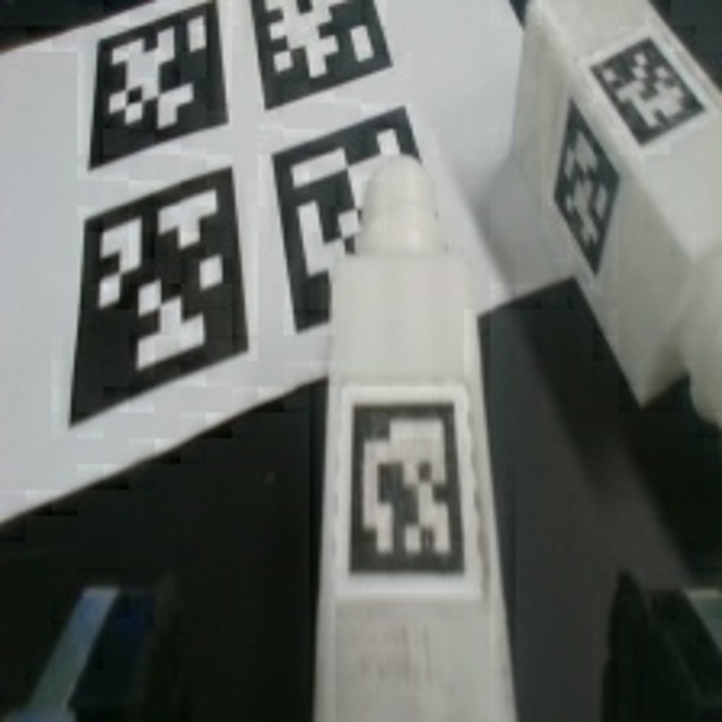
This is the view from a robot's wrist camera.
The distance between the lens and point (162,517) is 125 mm.
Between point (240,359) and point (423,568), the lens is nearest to point (423,568).
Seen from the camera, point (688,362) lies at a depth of 117 mm.
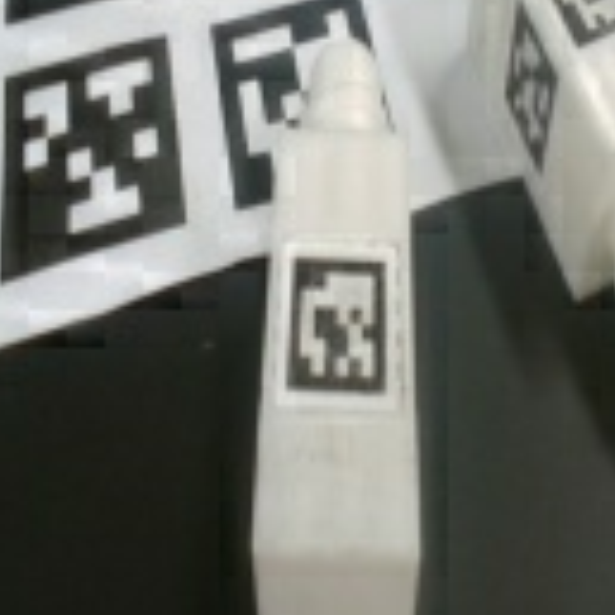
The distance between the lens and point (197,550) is 167 mm.
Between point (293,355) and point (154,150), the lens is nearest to point (293,355).
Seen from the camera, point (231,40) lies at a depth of 232 mm.
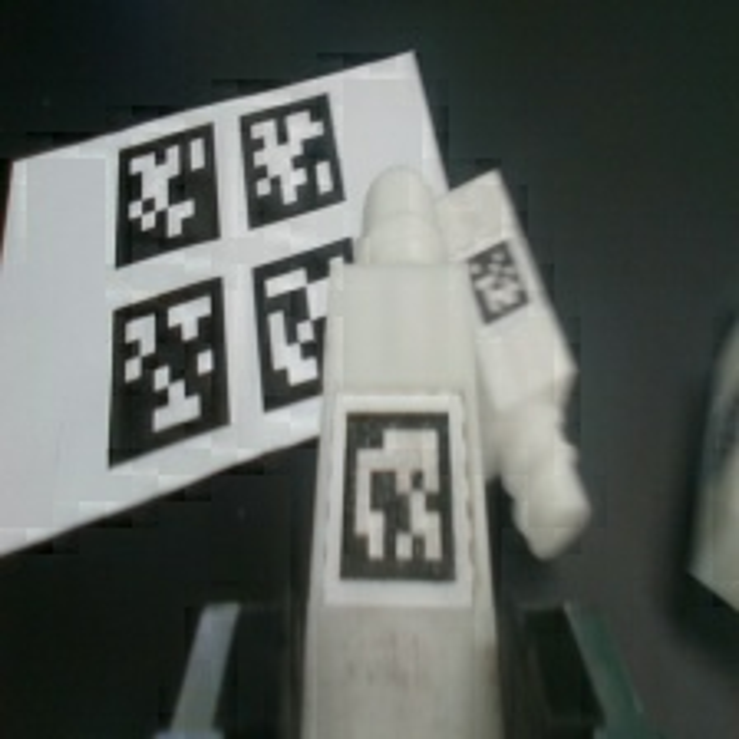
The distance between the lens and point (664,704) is 177 mm.
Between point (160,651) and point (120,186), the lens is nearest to point (160,651).
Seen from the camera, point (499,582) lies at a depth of 191 mm.
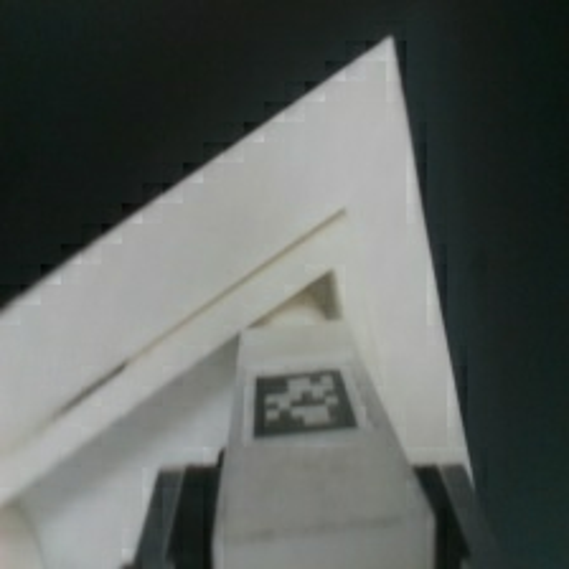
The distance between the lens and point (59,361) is 115 mm.
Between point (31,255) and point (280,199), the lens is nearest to point (280,199).
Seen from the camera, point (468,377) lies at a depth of 148 mm.
